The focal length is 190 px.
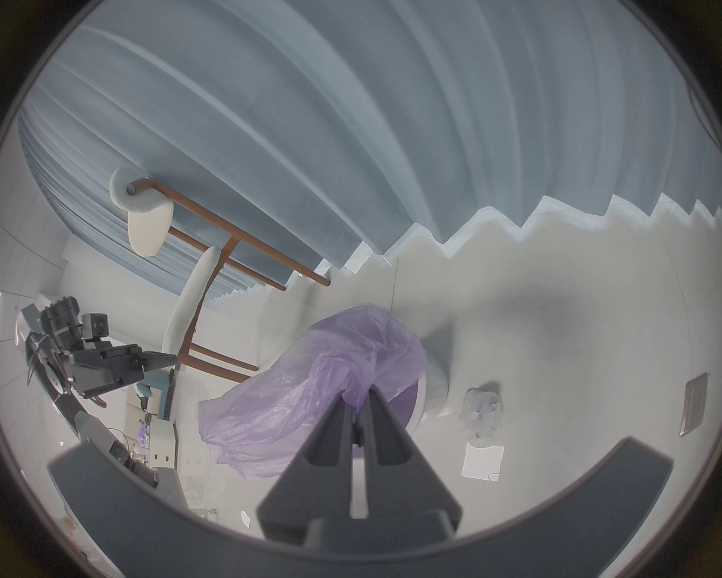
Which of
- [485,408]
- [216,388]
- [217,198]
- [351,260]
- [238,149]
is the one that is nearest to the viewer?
[485,408]

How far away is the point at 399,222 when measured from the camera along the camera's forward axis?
547mm

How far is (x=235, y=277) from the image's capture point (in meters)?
1.070

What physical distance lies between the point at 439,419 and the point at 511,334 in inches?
9.27

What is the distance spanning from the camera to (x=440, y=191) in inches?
14.82

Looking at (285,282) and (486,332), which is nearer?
(486,332)

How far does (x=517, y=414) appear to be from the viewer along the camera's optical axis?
0.270 m

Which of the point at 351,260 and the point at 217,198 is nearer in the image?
the point at 217,198

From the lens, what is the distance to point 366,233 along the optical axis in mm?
542

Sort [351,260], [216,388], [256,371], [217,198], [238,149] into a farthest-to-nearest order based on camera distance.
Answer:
[216,388] → [256,371] → [351,260] → [217,198] → [238,149]

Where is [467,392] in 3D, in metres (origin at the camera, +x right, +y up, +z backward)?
(0.224, -0.213, -0.349)

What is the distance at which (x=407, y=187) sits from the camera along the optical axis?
15.03 inches

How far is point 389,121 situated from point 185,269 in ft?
4.467

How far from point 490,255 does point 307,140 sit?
0.502 metres

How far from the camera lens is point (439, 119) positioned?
0.888 feet

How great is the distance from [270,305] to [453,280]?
35.55 inches

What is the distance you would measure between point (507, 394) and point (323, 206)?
2.150 feet

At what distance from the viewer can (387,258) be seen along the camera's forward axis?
0.637 meters

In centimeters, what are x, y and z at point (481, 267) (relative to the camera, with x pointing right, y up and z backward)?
(30.4, 5.8, -43.9)

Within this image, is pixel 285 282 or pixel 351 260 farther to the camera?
pixel 285 282

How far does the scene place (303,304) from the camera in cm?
82.4

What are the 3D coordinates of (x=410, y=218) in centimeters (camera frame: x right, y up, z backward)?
(14.8, 21.1, -54.4)

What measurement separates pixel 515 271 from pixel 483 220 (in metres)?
0.178
